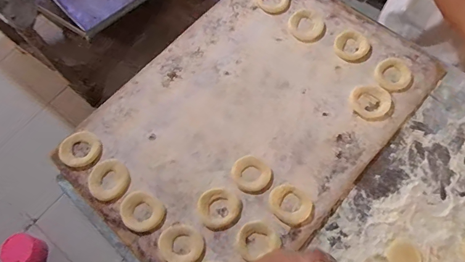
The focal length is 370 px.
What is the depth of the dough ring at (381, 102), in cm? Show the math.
Edge pixels: (350, 103), (392, 103)
True span ≈ 7.3 cm
Span in the image = 392 - 350 = 42 px
Distance = focal length × true span / span in the image = 370 × 7.3 / 42 = 64.3 cm
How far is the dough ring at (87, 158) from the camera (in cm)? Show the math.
Edge pixels: (58, 149), (101, 149)
True span ≈ 7.7 cm
Span in the image = 101 - 58 = 43 px
Distance = focal length × true span / span in the image = 370 × 7.7 / 43 = 66.3 cm
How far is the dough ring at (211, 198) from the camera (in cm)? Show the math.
Edge pixels: (197, 207), (242, 207)
True span ≈ 7.3 cm
Span in the image = 242 - 197 = 45 px
Distance = focal length × true span / span in the image = 370 × 7.3 / 45 = 60.0 cm
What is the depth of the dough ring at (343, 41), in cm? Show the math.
Edge pixels: (333, 46), (370, 46)
True span ≈ 6.9 cm
Span in the image = 370 - 333 = 37 px
Distance = focal length × true span / span in the image = 370 × 6.9 / 37 = 69.0 cm
